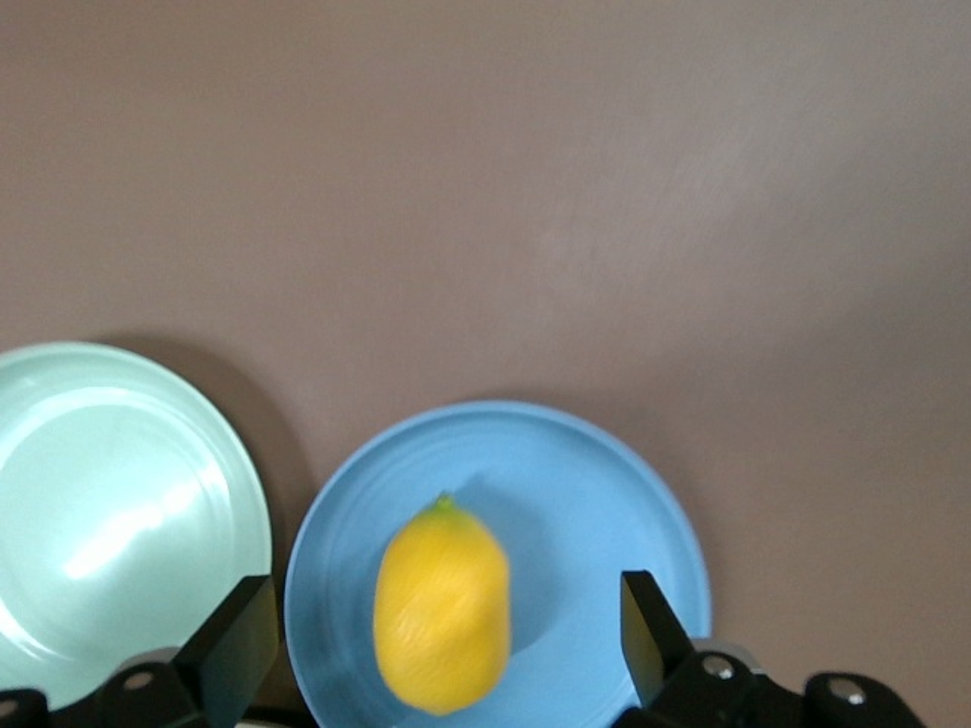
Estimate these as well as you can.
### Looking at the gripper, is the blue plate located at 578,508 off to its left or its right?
Pretty sure it's right.

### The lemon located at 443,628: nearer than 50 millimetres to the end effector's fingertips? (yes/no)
No

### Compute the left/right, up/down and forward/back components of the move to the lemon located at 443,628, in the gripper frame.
It's 7 millimetres left, 56 millimetres down and 69 millimetres forward in the gripper's frame.

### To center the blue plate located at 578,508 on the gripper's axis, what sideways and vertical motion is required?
Shift 55 millimetres right and 22 millimetres down.

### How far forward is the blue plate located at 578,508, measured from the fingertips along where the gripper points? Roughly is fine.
About 115 millimetres, forward only.

